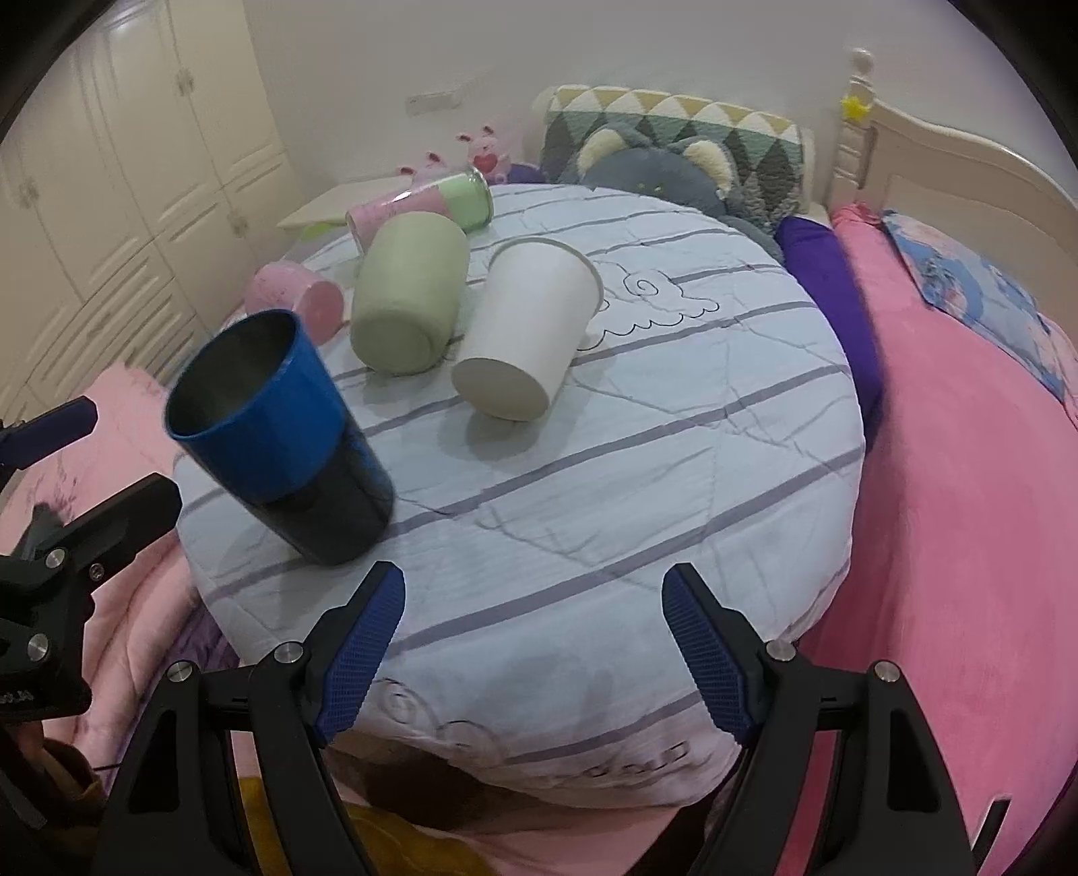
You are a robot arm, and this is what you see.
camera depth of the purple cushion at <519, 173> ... 853 mm
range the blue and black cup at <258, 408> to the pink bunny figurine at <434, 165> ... 775 mm
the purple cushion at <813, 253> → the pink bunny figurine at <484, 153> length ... 749 mm
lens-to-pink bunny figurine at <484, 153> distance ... 774 mm
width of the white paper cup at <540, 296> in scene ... 57 mm
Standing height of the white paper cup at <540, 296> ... 64 mm
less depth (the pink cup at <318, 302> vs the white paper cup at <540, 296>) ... the white paper cup
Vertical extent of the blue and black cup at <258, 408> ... 105 mm
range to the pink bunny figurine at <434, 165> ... 639 mm
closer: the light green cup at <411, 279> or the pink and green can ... the light green cup
